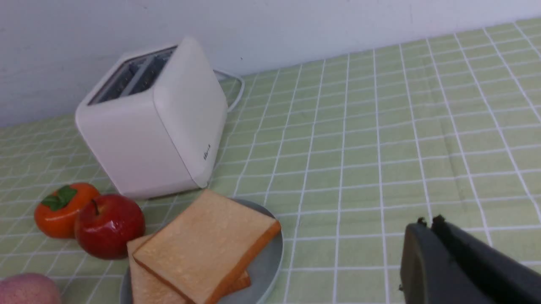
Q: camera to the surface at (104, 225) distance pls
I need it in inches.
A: 17.9 in
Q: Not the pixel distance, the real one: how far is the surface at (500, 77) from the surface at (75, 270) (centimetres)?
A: 63.6 cm
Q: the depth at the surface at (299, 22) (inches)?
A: 29.4 in
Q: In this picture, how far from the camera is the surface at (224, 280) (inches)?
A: 14.4 in
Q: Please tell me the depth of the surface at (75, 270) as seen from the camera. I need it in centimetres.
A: 50.6 cm
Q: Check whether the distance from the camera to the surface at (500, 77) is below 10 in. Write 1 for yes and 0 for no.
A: 0
